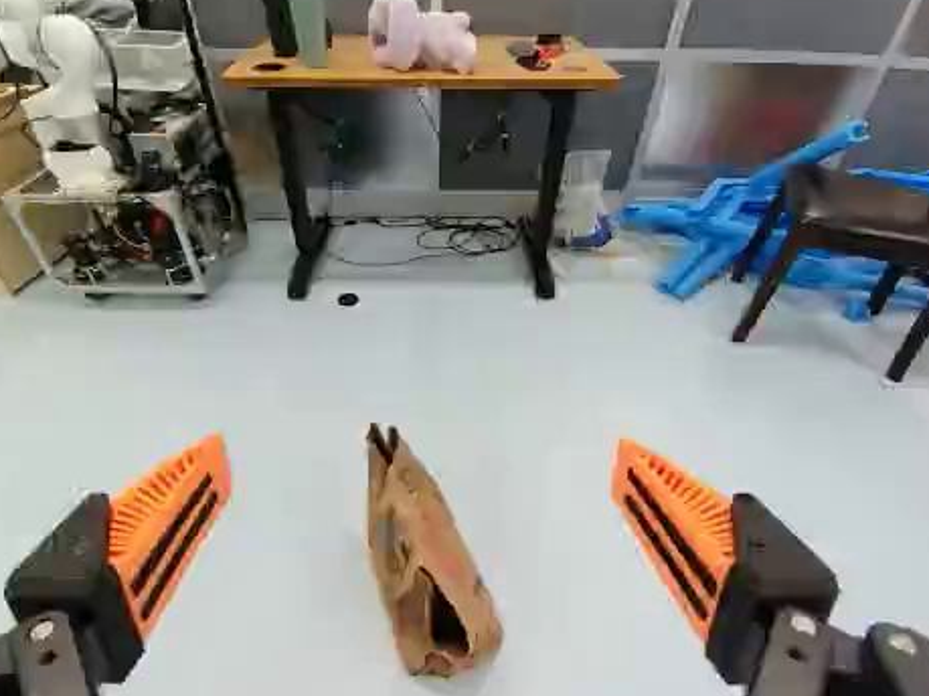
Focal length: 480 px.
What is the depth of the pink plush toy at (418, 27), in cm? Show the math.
Physical size ≈ 26.7 cm
Edge pixels: (368, 26), (467, 29)
Size in the image = √((467 − 368)² + (29 − 26)²) = 99 px
Distance from the camera = focal length × physical size ÷ size in the image = 480 × 26.7 ÷ 99 = 129.5 cm
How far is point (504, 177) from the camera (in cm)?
196.9
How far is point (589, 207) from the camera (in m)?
1.911
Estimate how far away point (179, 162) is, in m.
1.511
